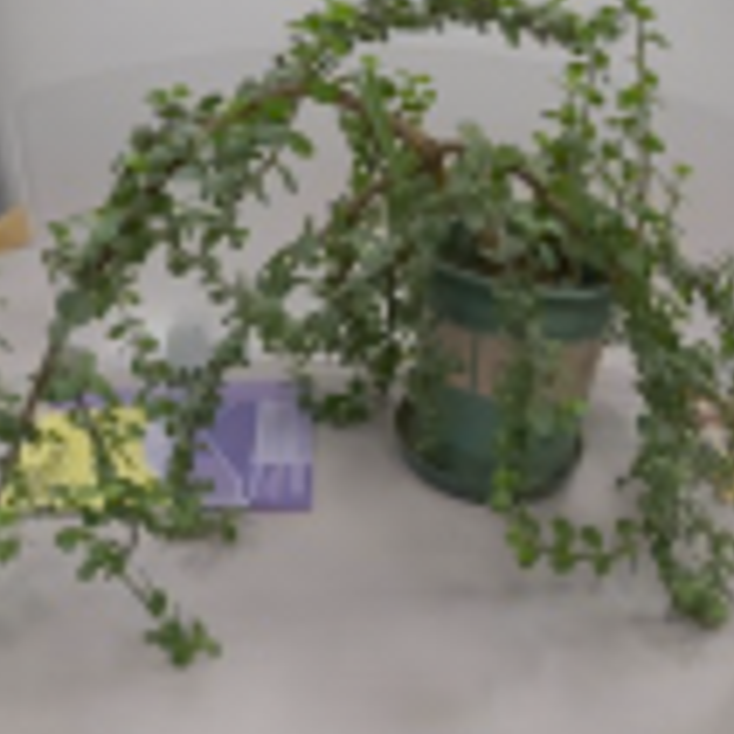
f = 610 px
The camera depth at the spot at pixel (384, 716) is 28 cm.
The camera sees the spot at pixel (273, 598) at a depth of 34 cm.
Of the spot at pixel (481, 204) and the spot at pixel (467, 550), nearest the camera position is the spot at pixel (481, 204).
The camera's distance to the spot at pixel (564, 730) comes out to 27 cm.
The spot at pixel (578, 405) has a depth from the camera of 38 cm.
